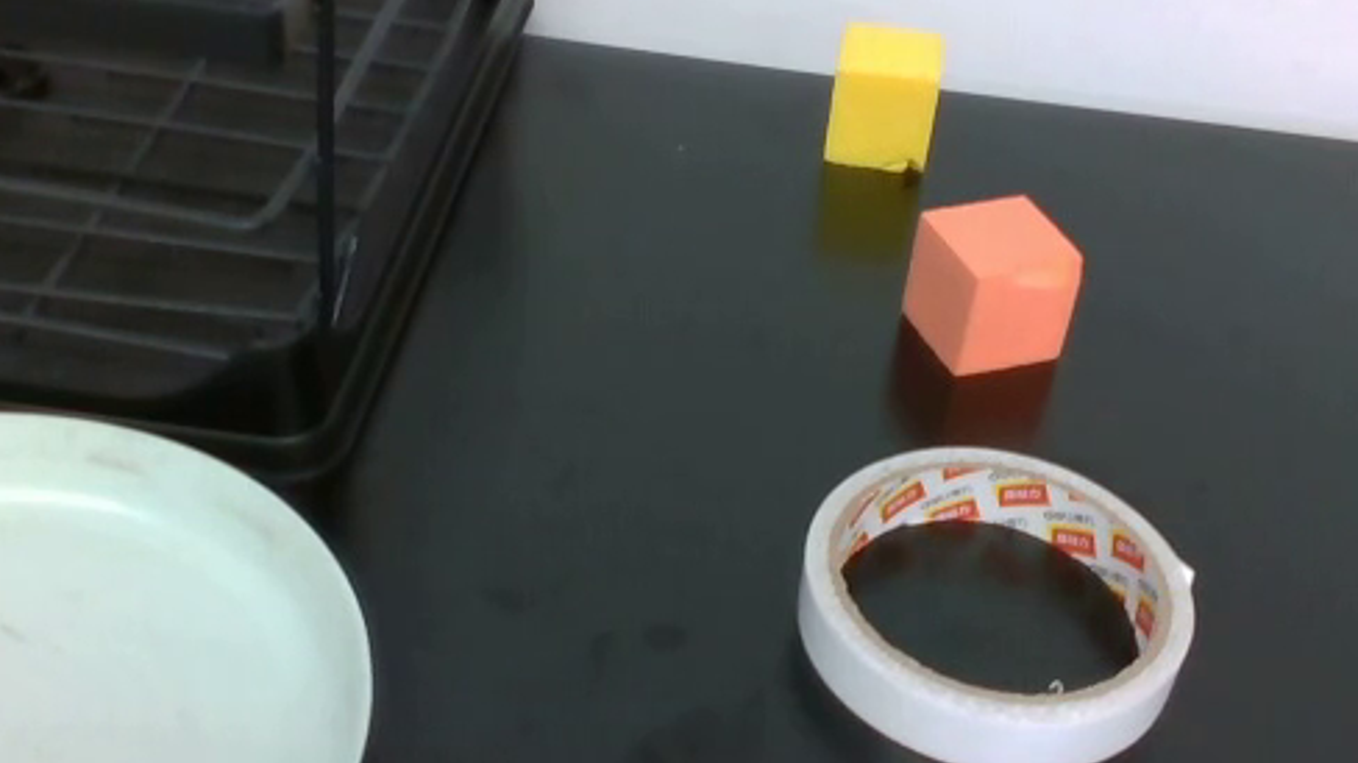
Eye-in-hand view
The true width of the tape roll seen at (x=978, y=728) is 0.092 meters.
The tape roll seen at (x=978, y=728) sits 0.389 meters from the camera.
